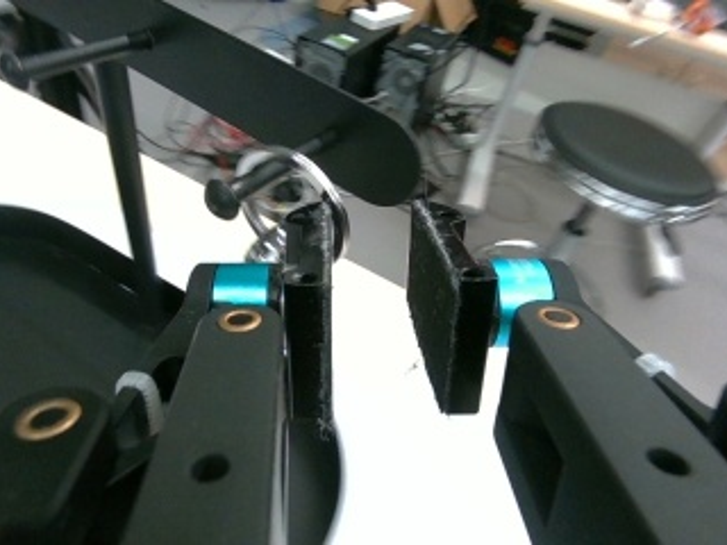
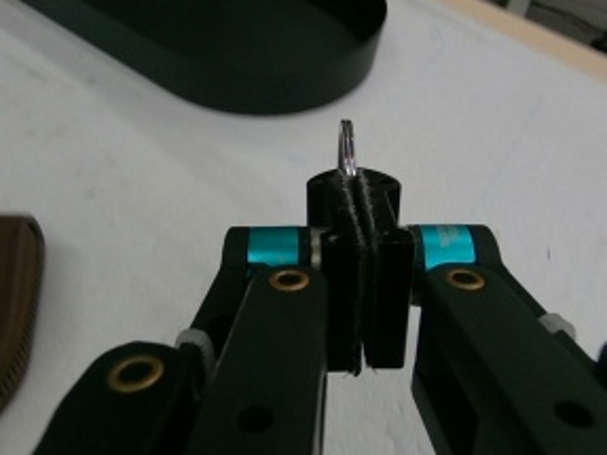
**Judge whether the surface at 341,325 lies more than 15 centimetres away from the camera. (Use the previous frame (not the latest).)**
Yes.

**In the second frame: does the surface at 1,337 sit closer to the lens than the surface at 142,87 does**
Yes.

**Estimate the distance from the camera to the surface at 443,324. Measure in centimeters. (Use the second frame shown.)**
Approximately 7.0 centimetres.

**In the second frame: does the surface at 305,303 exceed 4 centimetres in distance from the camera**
Yes.

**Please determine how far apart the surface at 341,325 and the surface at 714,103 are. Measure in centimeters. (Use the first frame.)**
184.3 centimetres

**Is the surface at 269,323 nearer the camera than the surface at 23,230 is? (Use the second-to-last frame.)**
Yes.

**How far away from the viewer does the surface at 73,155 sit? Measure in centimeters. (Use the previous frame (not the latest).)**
Approximately 36.1 centimetres.

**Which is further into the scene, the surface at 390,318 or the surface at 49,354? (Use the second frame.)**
The surface at 49,354 is further.

